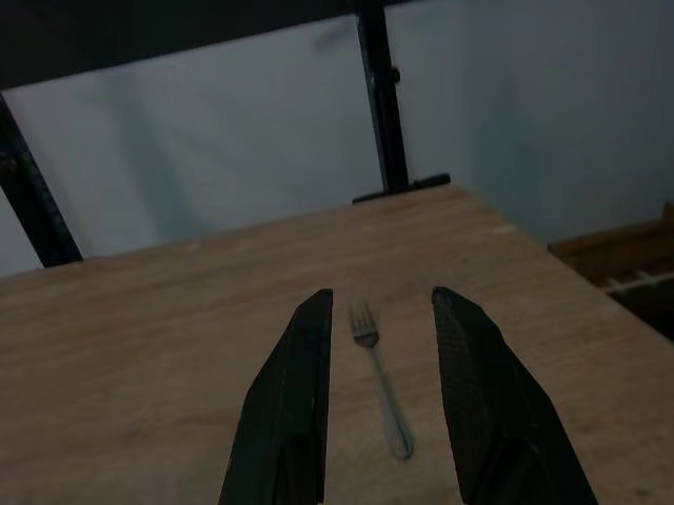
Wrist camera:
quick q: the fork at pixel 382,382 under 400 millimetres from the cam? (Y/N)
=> Y
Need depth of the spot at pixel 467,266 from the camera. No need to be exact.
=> 43 centimetres from the camera.
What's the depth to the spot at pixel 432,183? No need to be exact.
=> Depth: 99 centimetres.
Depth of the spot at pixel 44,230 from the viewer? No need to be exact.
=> Close to 86 centimetres.
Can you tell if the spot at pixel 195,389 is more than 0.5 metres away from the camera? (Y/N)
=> N
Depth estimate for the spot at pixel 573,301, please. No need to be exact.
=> Estimated at 35 centimetres.
